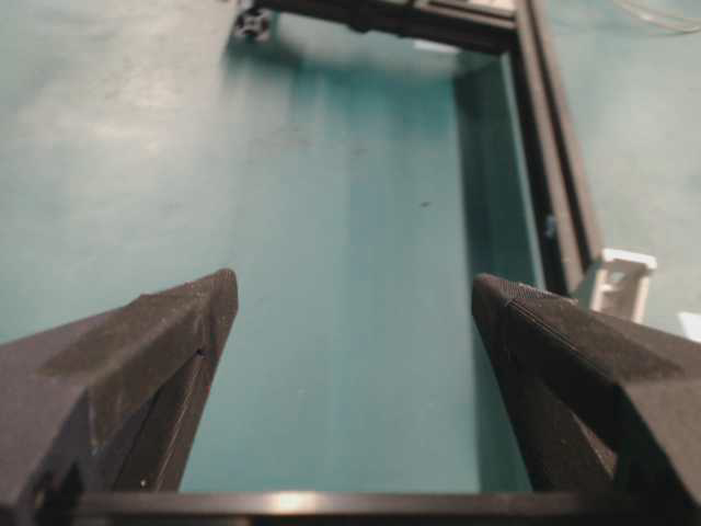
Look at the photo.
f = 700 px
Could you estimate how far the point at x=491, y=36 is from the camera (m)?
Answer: 0.398 m.
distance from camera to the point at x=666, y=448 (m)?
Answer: 0.089 m.
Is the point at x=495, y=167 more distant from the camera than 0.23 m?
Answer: Yes.
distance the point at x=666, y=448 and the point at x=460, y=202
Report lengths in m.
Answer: 0.264 m.
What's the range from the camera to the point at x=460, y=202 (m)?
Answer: 0.347 m.
